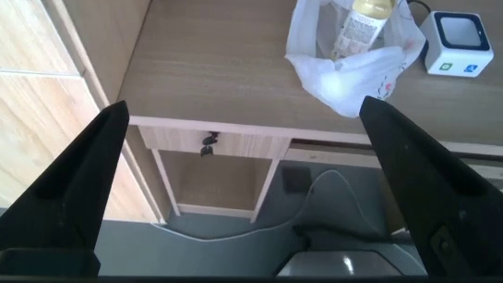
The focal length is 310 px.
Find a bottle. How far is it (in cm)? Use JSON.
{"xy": [374, 5], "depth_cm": 48.4}
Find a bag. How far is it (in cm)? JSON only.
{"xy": [351, 79], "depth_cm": 45.8}
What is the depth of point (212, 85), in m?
0.568
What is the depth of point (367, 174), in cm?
125.2
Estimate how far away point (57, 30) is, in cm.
36.8
